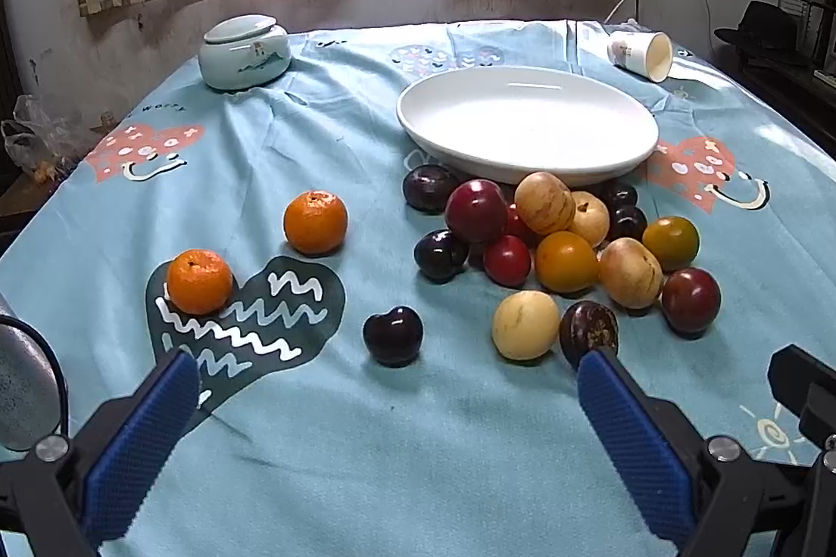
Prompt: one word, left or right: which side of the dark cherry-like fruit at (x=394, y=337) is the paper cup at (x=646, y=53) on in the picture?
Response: right

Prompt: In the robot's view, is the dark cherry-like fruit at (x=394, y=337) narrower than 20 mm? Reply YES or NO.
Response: NO

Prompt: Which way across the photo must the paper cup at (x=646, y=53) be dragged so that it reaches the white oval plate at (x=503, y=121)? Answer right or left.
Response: left

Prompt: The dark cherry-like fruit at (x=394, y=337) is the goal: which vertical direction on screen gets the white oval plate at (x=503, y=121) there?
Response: down

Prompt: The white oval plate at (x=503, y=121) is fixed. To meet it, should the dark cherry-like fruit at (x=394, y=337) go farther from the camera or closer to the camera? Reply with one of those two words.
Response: farther

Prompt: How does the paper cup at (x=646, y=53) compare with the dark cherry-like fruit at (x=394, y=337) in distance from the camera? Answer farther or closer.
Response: farther

